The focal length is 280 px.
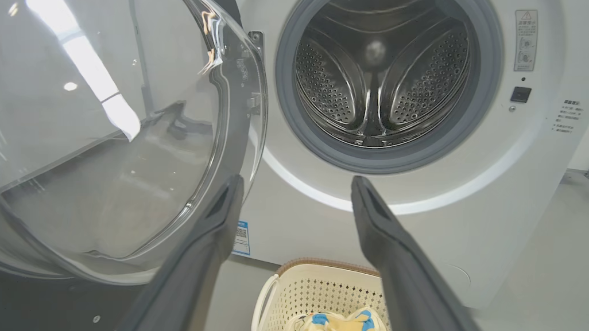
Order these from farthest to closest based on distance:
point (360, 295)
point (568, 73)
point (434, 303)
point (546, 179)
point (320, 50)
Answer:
point (320, 50), point (360, 295), point (546, 179), point (568, 73), point (434, 303)

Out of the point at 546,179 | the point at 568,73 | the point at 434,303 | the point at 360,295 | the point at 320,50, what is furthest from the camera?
the point at 320,50

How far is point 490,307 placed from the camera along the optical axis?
61.1cm

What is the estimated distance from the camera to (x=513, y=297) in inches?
24.91

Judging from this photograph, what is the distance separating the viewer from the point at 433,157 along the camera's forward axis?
45.4cm

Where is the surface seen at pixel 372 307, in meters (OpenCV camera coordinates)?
(0.142, 0.259, 0.538)

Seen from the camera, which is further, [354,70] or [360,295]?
[354,70]

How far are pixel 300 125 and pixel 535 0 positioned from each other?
355 millimetres

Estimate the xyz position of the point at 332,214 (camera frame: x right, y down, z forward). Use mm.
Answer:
(70, 92, 545)

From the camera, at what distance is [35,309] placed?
0.23 meters

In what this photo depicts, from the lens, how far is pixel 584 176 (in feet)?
3.58

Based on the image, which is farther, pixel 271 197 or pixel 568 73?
pixel 271 197

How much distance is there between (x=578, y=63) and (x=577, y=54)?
0.039 feet

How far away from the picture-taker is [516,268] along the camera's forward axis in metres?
0.70

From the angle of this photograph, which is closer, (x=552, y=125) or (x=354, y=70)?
(x=552, y=125)

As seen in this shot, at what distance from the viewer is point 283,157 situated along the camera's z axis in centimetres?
52.8

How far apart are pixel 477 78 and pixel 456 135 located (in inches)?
3.51

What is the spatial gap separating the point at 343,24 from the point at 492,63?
413 millimetres

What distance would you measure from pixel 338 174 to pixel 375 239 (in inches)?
17.28

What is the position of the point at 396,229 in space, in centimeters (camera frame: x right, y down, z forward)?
(2.8, 1.8, 8.1)

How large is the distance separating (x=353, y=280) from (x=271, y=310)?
0.514 feet

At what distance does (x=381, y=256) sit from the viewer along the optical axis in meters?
0.08

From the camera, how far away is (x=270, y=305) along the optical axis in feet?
1.55
